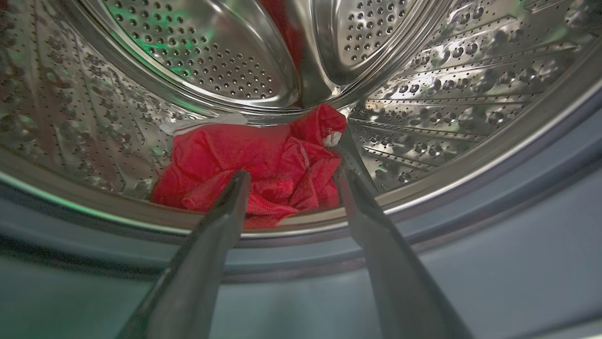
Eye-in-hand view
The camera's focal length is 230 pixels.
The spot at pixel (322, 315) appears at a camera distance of 5.1 in.
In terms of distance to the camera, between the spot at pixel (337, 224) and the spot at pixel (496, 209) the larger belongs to the spot at pixel (337, 224).
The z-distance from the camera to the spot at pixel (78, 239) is 4.3 in.
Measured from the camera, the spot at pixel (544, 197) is 4.5 in away.
